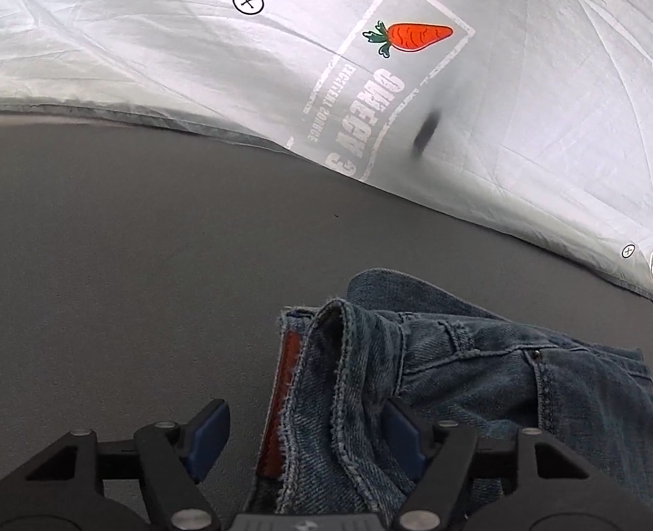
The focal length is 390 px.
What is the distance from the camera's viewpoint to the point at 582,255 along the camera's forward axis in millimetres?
452

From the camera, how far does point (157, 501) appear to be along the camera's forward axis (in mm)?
59

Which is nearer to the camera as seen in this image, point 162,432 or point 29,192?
point 162,432

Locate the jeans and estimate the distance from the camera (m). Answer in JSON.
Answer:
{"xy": [460, 368], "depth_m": 0.171}

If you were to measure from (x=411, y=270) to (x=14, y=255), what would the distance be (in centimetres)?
30.4

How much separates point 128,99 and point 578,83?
1.455 ft

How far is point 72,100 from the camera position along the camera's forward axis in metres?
0.326

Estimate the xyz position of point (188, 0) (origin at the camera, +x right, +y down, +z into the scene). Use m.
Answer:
(-0.116, -0.242, 0.270)

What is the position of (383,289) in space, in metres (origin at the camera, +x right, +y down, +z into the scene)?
(0.033, 0.014, 0.222)

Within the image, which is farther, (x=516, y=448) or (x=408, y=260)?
(x=408, y=260)

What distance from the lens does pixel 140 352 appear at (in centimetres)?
19.0

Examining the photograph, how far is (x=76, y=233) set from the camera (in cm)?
23.1

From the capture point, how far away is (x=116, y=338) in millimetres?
190

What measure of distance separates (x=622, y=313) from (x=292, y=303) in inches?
18.54

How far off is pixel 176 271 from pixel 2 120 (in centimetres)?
33.9

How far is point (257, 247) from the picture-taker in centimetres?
27.5

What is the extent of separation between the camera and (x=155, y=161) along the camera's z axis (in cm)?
31.5

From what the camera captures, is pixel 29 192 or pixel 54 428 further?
pixel 29 192
